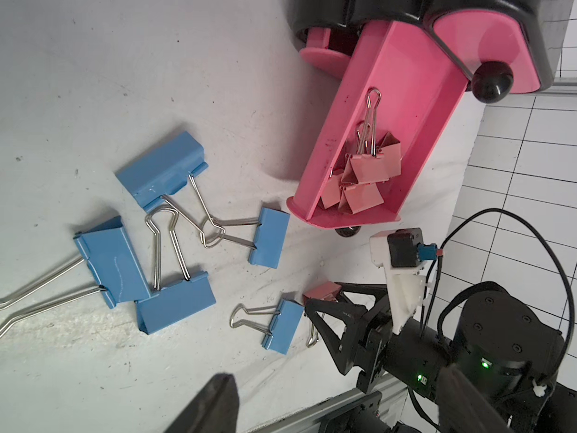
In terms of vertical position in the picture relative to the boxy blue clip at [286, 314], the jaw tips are further down.
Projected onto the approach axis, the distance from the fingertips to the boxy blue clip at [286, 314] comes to 7.7 inches.
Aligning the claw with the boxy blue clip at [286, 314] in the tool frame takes 1.7 inches to the left and 6.7 inches down.
